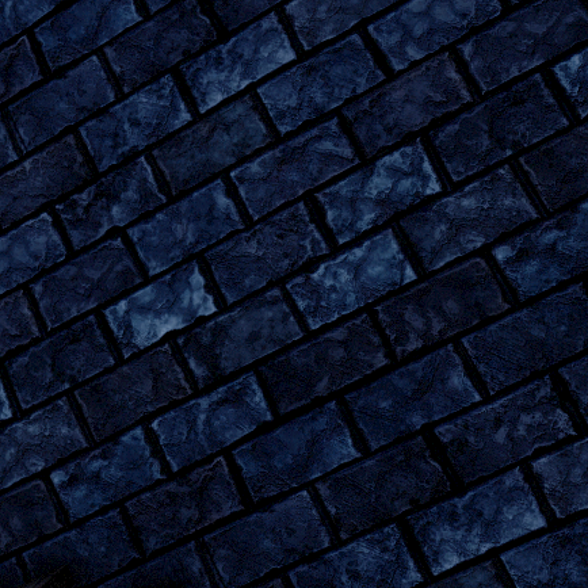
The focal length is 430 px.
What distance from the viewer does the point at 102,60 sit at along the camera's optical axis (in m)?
1.39

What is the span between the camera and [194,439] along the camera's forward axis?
134 cm

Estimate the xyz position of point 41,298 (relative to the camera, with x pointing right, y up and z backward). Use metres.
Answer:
(-0.80, -0.01, -1.43)

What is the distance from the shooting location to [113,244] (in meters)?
1.38

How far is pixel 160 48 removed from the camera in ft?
4.45

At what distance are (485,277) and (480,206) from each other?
0.20 metres

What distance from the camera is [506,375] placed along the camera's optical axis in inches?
46.5

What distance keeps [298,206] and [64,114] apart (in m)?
0.83

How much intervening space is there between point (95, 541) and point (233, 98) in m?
1.42

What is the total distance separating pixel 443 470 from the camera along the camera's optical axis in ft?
3.98

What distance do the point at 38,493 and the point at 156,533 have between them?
403mm

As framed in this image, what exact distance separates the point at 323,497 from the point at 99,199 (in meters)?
1.14

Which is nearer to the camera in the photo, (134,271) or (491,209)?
(491,209)

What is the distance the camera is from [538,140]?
3.81 feet

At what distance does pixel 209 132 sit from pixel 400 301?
0.77 metres

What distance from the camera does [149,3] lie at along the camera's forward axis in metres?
1.36

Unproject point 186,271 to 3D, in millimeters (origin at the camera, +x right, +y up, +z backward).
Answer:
(-327, 72, -1343)

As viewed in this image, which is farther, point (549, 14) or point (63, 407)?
point (63, 407)

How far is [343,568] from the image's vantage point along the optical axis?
4.14 feet

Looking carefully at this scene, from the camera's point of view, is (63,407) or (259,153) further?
(63,407)

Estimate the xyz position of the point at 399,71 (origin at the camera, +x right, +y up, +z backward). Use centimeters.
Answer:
(31, 65, -123)
